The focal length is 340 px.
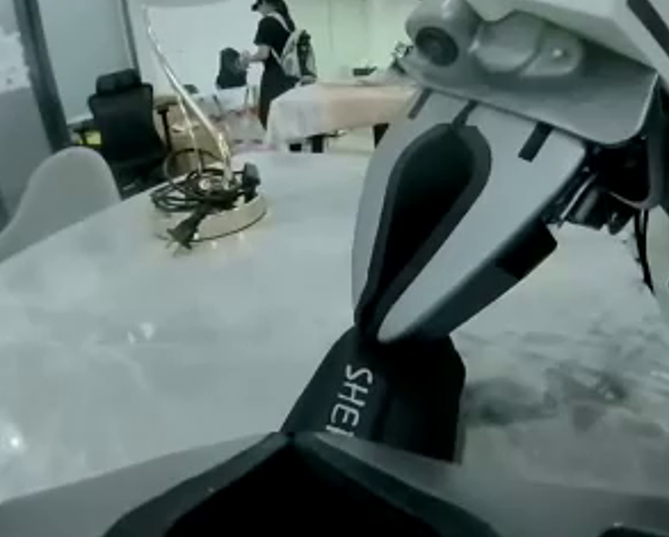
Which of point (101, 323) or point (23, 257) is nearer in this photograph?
point (101, 323)

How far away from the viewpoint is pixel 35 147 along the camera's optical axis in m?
2.069

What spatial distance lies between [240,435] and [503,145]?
7.02 inches

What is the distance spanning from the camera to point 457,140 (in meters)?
0.134

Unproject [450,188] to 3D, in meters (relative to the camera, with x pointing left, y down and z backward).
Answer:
(-0.052, -0.035, -0.151)

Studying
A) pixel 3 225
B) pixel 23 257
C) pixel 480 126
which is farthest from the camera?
pixel 3 225

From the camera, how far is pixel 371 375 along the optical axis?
130 millimetres

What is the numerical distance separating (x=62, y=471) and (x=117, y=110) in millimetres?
2679

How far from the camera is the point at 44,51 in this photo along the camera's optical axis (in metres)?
1.861

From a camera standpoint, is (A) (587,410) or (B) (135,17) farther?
(B) (135,17)

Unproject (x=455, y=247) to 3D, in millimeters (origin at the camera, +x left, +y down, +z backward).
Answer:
(-42, -7, -120)

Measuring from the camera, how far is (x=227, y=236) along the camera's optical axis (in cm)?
35.4

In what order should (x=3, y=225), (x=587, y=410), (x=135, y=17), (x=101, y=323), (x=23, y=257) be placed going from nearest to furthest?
(x=587, y=410), (x=101, y=323), (x=23, y=257), (x=3, y=225), (x=135, y=17)

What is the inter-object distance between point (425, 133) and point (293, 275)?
0.179m

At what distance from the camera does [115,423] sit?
165 millimetres

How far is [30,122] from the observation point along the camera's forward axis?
77.68 inches

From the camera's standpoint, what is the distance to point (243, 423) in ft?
0.568

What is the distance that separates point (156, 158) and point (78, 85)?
1.263 metres

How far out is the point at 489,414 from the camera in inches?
6.91

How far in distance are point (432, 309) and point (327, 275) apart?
174 mm

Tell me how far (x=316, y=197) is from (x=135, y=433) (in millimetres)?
342

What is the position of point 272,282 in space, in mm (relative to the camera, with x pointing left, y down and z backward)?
(51, 12, -284)

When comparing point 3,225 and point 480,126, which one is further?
point 3,225
